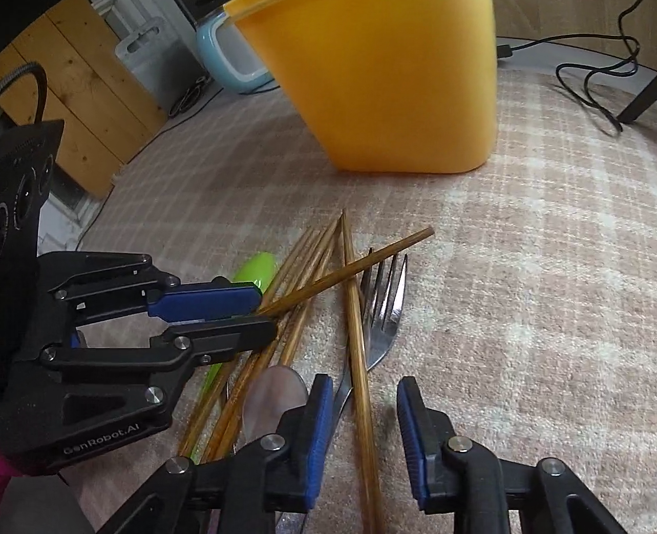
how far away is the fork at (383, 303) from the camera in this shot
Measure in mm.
~153 millimetres
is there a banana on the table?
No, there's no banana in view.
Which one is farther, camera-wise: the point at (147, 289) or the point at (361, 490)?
the point at (147, 289)
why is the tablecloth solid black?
It isn't, it's beige and white plaid
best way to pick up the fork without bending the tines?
Grip it by the handle
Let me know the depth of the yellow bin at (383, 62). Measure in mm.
~126 millimetres
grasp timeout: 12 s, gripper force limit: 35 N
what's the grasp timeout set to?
12 s
